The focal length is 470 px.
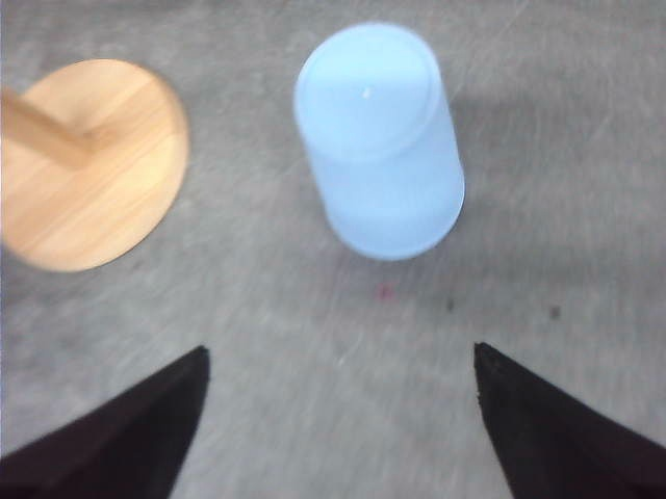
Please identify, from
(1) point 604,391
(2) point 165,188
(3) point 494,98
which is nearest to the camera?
(1) point 604,391

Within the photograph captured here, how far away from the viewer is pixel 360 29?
18.5 centimetres

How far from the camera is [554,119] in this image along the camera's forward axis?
273 mm

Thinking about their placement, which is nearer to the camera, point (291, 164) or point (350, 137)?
point (350, 137)

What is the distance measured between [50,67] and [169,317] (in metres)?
0.222

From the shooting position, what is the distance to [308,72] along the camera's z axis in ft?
0.608

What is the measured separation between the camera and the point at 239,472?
26.1 centimetres

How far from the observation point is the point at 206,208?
30.3 centimetres

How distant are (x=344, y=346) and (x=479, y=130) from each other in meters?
0.150

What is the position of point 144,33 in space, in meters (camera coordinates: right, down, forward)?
(-0.144, -0.157, 0.345)

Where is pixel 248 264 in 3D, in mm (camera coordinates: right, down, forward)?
(-58, 10, 289)

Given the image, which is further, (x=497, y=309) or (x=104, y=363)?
(x=104, y=363)

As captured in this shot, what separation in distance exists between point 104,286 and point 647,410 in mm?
315

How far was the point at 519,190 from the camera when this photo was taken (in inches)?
10.54

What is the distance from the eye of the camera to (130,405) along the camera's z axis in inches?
3.58

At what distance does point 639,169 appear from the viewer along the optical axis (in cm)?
25.8

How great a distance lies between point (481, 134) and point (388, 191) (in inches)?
4.41

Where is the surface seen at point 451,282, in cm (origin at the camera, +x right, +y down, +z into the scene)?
(6.1, 1.9, 26.4)

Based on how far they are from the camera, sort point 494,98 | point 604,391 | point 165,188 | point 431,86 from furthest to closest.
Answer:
1. point 165,188
2. point 494,98
3. point 604,391
4. point 431,86

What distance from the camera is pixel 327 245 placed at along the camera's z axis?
282 millimetres

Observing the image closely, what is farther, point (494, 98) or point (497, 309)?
point (494, 98)

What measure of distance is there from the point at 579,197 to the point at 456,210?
0.220 feet

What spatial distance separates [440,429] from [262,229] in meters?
0.154
